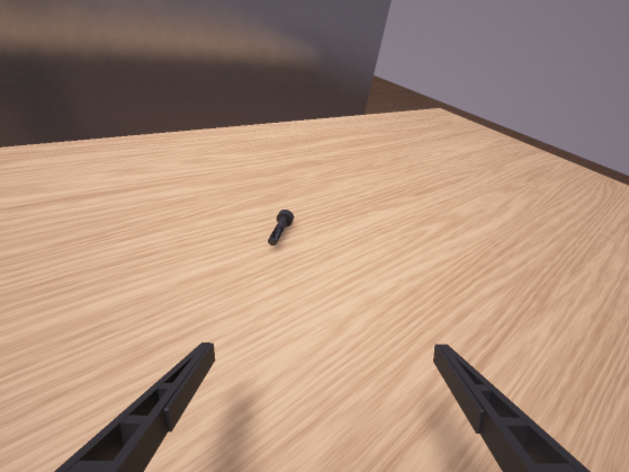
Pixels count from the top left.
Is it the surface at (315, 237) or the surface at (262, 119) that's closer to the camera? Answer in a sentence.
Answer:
The surface at (315, 237) is in front.
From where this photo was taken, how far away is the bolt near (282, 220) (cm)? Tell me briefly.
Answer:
About 25.5cm.
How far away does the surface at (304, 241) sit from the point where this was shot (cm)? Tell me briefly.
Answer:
About 25.4cm.
